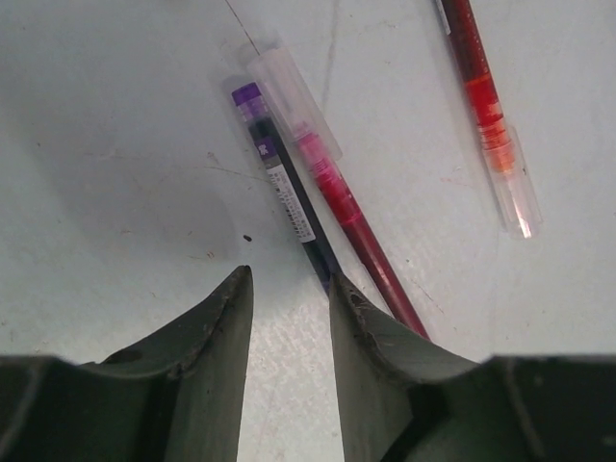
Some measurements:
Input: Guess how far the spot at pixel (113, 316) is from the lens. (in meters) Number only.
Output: 0.155
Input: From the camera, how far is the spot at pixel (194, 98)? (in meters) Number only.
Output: 0.142
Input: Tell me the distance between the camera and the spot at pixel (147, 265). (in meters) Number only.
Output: 0.153
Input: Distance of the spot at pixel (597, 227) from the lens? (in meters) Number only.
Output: 0.181
